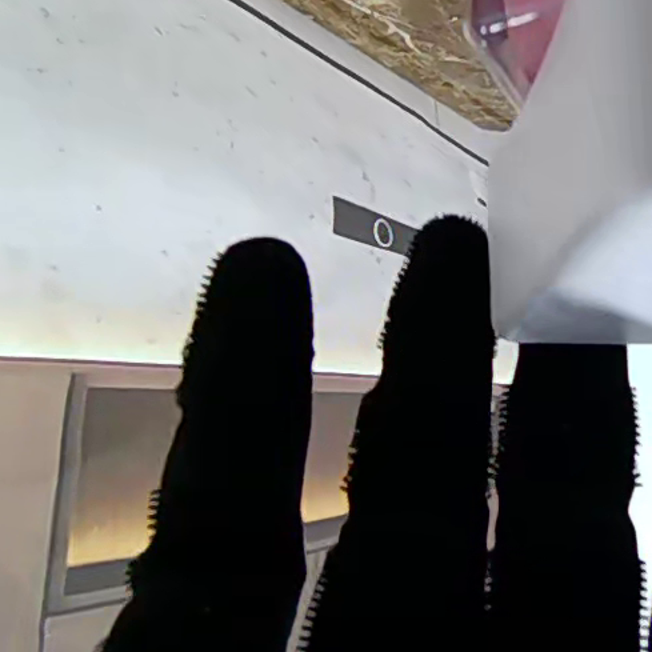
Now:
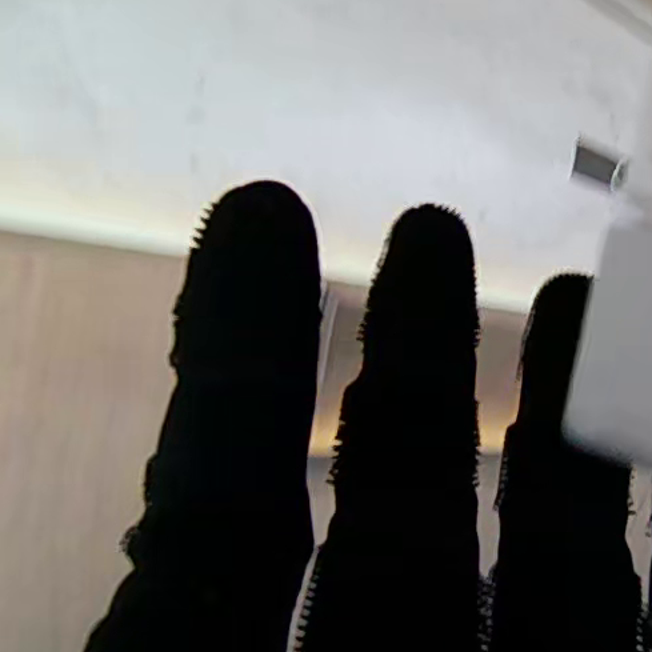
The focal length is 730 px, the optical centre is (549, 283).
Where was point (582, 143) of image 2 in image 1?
[339, 200]
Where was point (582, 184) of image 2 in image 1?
[345, 237]
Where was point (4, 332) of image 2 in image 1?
out of view
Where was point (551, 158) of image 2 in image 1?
[311, 217]
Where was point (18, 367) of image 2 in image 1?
out of view
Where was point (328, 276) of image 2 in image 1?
[75, 363]
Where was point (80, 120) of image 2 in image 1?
out of view
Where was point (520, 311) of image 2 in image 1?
hidden
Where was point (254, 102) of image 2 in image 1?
out of view
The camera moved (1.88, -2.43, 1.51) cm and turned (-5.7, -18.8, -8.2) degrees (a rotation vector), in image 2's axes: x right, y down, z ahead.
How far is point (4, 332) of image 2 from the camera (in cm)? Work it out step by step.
Match in image 1: out of view, so can't triangulate
Depth: about 36.9 cm
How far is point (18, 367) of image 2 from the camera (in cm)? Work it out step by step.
Match in image 1: out of view, so can't triangulate
Depth: about 37.4 cm
